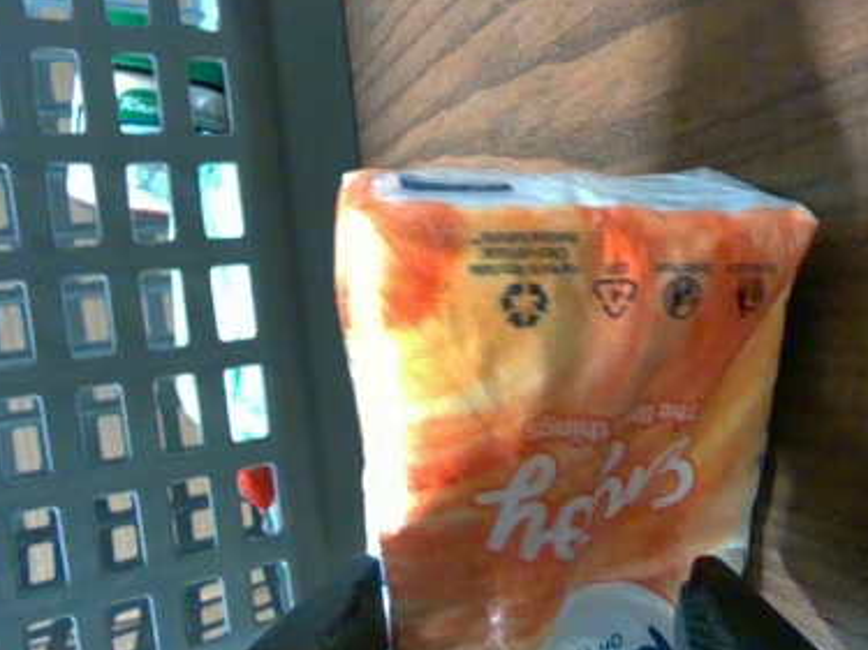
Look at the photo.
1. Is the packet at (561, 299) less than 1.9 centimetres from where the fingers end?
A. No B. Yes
A. No
